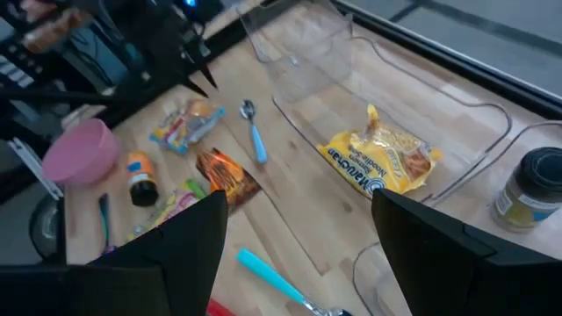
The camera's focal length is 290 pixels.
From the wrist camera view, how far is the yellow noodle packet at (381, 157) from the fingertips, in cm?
28.0 cm
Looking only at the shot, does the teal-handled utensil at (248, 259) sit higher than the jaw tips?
no
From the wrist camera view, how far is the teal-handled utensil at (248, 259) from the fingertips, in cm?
30.9 cm
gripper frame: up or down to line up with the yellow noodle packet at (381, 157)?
down
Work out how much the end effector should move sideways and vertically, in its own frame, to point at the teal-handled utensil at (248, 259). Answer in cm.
left: 5.3 cm; down: 21.1 cm
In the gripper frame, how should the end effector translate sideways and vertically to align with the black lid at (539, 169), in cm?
right: 21.4 cm; down: 4.1 cm
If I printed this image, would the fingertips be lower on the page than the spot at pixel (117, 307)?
no
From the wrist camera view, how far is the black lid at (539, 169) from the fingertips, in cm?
25.3 cm
